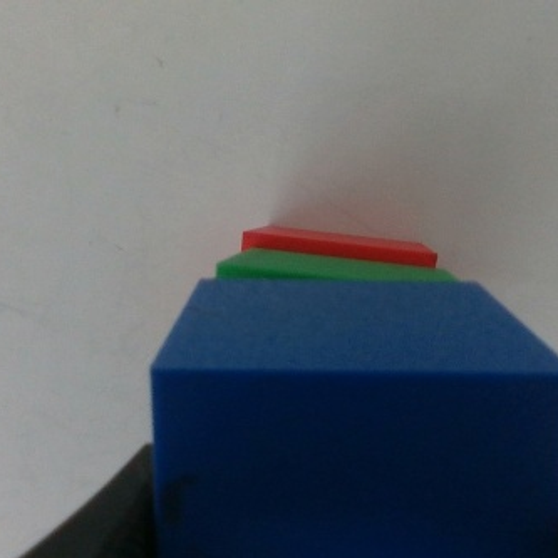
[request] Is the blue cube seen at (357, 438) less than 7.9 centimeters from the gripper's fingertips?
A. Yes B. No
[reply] A
